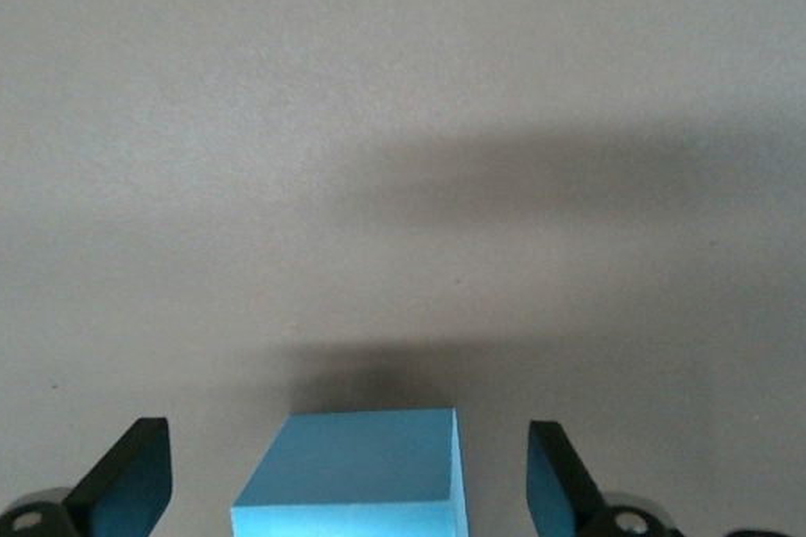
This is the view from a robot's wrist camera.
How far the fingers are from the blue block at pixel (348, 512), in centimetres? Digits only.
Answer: 1.6
